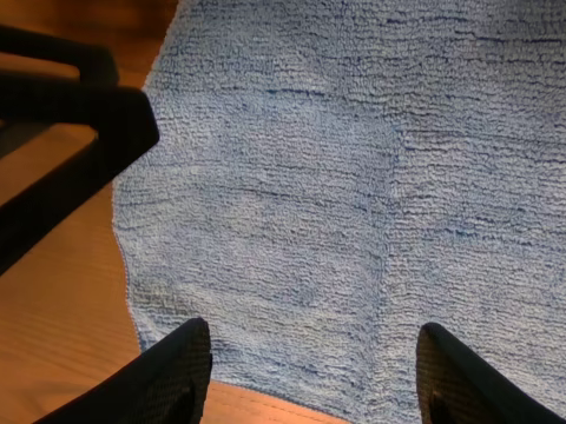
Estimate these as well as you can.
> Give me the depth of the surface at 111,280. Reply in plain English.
The surface at 111,280 lies at roughly 25.5 centimetres from the camera.
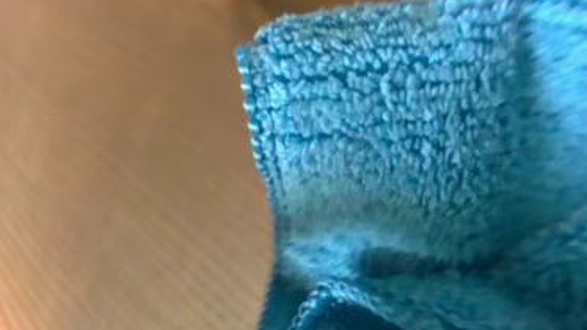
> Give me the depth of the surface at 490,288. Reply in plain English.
The surface at 490,288 lies at roughly 9.8 centimetres from the camera.
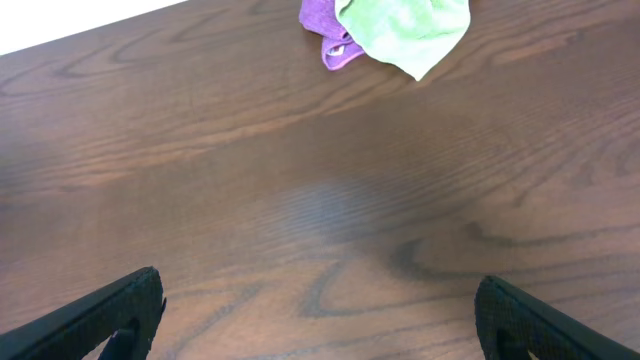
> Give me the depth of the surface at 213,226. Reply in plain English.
The surface at 213,226 lies at roughly 35.2 centimetres from the camera.
